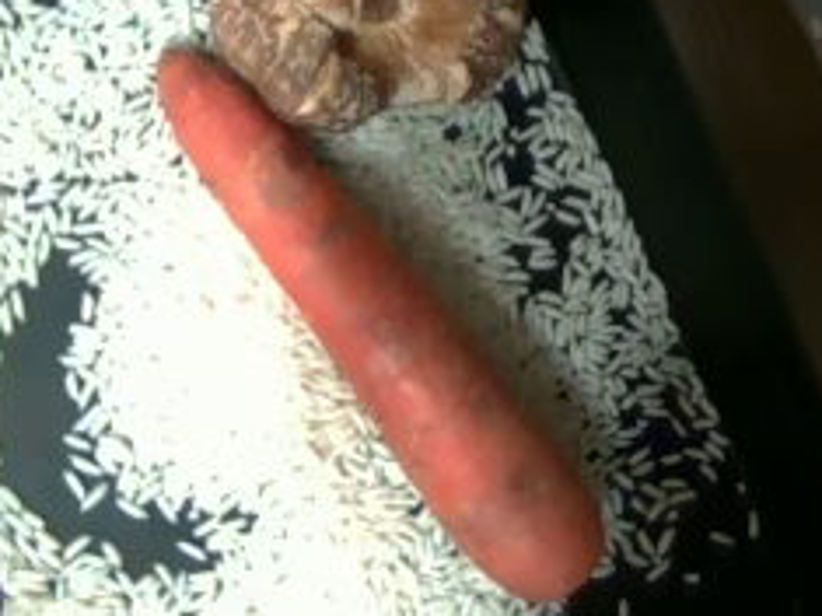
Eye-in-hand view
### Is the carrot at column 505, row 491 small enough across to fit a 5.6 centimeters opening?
yes

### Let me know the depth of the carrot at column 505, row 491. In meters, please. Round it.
0.22 meters

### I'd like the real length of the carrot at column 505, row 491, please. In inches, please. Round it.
5 inches

